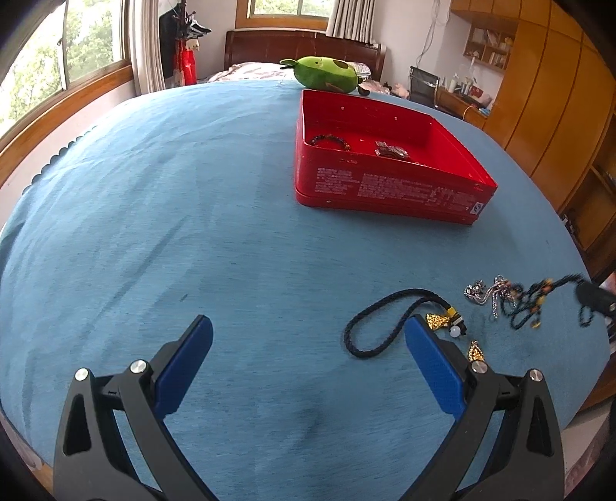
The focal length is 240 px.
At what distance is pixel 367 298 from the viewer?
19.0cm

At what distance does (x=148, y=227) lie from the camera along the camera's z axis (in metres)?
0.205

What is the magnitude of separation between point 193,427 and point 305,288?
139 millimetres

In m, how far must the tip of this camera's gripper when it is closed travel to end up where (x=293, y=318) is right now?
0.046

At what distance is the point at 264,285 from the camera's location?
18.6cm

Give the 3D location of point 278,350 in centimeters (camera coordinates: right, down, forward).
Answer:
(-2.1, 6.8, 15.7)

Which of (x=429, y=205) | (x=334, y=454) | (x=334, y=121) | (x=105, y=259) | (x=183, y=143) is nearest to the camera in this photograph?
(x=334, y=454)

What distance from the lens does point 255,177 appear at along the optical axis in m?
0.267

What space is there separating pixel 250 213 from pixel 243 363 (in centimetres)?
14.3

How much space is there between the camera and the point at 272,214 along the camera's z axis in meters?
0.233

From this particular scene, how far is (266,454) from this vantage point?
0.110m

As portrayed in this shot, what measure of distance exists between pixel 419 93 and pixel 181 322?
2684mm

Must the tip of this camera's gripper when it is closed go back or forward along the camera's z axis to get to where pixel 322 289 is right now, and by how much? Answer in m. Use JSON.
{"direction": "forward", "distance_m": 0.060}

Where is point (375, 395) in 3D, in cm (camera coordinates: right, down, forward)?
(4.8, 10.2, 14.3)

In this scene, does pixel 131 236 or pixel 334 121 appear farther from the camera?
pixel 334 121

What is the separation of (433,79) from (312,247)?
2320mm

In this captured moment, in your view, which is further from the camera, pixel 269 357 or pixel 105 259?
pixel 105 259

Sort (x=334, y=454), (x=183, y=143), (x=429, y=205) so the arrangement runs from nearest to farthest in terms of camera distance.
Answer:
(x=334, y=454)
(x=429, y=205)
(x=183, y=143)

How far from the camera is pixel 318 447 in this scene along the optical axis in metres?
0.117

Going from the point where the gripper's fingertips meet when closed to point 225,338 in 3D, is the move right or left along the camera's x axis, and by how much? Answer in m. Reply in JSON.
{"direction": "left", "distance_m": 0.059}

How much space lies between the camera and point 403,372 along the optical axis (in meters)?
0.154

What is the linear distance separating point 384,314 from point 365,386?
0.201 ft

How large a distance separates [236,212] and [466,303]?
0.251 meters

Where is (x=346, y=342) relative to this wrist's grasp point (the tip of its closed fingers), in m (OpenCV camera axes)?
(0.028, 0.030, 0.032)

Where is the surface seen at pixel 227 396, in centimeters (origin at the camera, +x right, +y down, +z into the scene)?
(-5.4, 9.6, 13.1)

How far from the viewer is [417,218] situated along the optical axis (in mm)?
260
